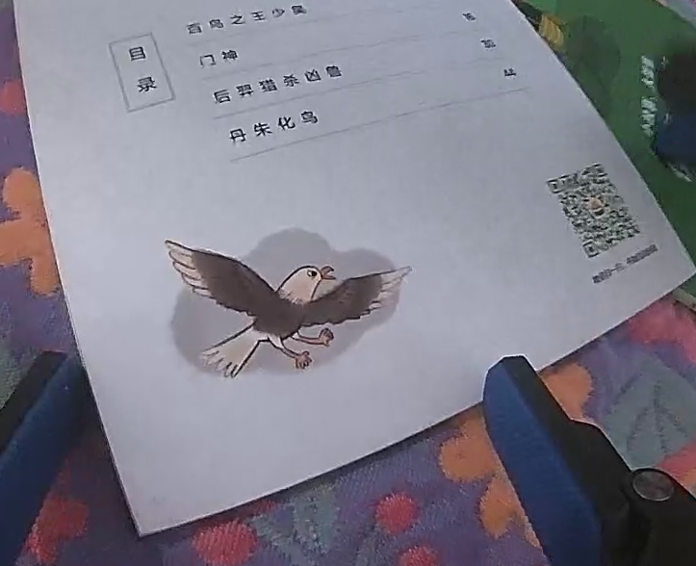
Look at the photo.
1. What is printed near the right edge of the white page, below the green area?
A QR code
2. When you look at this photo, can you tell me which of the two, the white book seen at [316, 157] or the spot at pixel [208, 418], is positioned farther away from the camera that took it?
The white book seen at [316, 157].
3. Which of the spot at pixel [319, 177] and the spot at pixel [216, 391] is the camera farther from?
The spot at pixel [319, 177].
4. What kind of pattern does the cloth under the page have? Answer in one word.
Floral
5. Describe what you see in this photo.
A white page with printed Chinese text and a drawing of a flying bird lies on a colorful flowered cloth. A square code is printed on the right side of the page, and part of something green shows behind it. Blue and black gripper fingers reach in from the lower left and lower right.
6. Checking: how far is the spot at pixel [676, 276] from my camera right now? Report lengths in millimetres.
164 mm.
